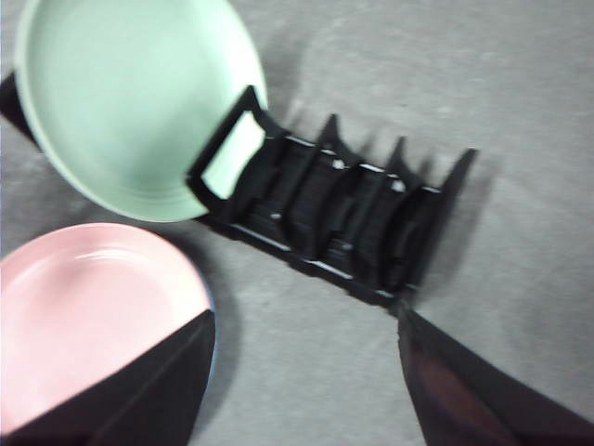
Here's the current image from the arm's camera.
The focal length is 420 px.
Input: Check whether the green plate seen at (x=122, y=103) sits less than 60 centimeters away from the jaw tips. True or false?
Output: True
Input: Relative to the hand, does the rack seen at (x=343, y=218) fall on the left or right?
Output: Right
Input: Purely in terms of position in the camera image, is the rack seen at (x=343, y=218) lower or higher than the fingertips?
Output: Higher
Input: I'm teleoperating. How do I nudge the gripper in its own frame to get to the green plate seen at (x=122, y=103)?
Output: Left by 13.9 centimeters, up by 4.0 centimeters and forward by 22.7 centimeters
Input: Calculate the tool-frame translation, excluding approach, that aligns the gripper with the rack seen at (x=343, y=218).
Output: Right by 3.3 centimeters and down by 5.4 centimeters
